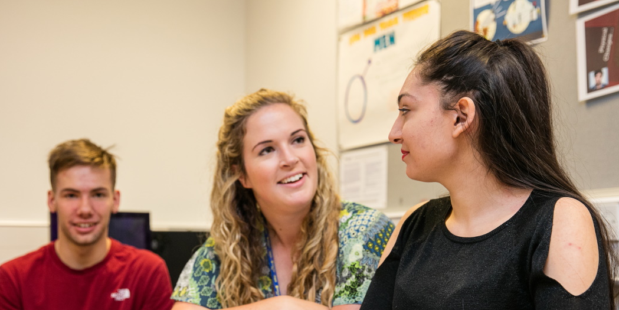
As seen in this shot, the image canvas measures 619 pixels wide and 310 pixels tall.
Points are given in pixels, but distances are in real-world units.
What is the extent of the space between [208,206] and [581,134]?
94.2 inches

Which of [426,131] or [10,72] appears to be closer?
[426,131]

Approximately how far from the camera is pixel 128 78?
3391 millimetres

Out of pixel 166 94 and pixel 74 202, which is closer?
pixel 74 202

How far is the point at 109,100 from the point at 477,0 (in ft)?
7.12

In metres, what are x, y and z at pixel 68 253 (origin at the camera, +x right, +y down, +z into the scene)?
(-0.92, 0.38, 2.14)

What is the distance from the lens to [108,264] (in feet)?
7.03

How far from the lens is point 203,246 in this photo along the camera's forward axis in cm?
173

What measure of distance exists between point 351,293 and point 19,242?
7.38ft

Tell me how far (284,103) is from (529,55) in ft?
2.82

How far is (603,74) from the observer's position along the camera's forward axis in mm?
1706

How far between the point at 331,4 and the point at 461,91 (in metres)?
2.14

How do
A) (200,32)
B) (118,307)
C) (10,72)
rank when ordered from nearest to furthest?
(118,307)
(10,72)
(200,32)

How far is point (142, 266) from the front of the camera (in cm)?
216

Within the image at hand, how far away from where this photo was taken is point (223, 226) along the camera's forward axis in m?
1.70

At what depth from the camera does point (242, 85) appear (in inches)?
150

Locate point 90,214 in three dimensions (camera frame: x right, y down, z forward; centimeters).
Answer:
(-83, 22, 213)

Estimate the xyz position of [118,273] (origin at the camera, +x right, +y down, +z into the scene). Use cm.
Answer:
(-73, 45, 212)

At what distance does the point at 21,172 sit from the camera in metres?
3.01

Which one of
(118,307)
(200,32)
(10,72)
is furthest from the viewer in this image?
(200,32)

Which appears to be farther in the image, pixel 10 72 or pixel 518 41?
pixel 10 72

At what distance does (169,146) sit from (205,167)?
265 mm

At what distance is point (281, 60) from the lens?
3.43 meters
